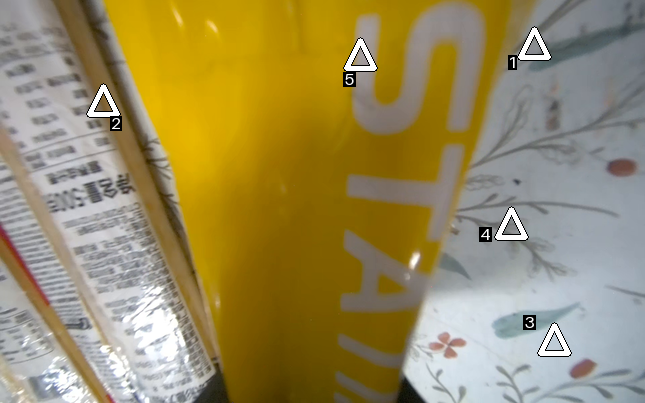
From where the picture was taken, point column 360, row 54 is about 7.7 cm away.
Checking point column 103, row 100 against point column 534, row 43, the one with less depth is point column 534, row 43.
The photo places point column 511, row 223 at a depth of 8.5 cm.
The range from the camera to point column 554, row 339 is 9.6 cm.
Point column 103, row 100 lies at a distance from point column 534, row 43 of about 15.2 cm.
